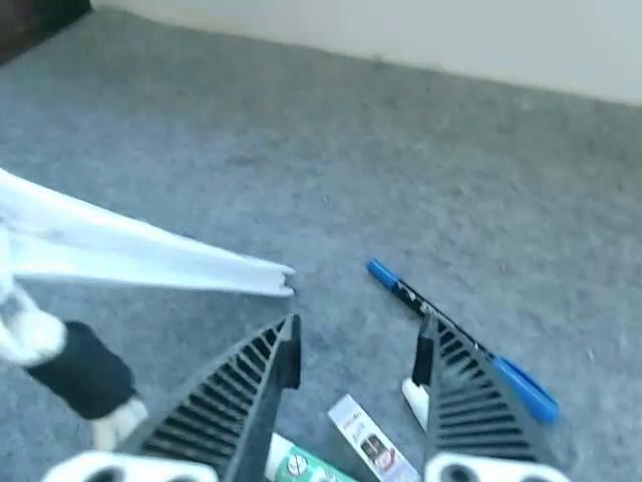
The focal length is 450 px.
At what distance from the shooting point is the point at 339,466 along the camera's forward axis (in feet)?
0.758

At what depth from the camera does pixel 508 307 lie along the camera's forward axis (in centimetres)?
27.8

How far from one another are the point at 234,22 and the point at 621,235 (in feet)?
1.583

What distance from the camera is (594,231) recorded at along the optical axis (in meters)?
0.309

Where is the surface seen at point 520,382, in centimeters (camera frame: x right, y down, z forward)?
(9.8, 7.4, 23.8)

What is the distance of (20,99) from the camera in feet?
1.683

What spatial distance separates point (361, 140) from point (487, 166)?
0.358 ft

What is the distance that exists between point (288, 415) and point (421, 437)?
7.2 cm

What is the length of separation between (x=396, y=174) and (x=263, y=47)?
274 millimetres

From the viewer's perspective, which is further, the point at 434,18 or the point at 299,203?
the point at 434,18

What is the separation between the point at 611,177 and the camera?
1.118ft

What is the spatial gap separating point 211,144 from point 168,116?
2.86 inches

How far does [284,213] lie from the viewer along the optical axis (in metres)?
0.350

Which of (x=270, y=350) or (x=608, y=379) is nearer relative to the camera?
(x=270, y=350)

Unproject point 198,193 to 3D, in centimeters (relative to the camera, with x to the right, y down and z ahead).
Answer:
(-11.2, -4.0, 37.5)

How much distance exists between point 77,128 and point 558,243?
17.80 inches

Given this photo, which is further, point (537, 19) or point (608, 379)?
point (537, 19)

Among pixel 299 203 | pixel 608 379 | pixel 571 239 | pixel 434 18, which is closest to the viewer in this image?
pixel 608 379

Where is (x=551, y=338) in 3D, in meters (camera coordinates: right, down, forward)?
(0.126, 0.056, 0.263)

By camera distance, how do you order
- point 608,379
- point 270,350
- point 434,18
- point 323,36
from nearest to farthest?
point 270,350
point 608,379
point 434,18
point 323,36

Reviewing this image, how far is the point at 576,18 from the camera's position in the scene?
14.88 inches

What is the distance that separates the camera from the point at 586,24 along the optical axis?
1.238 feet

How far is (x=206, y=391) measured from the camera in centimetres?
9.5
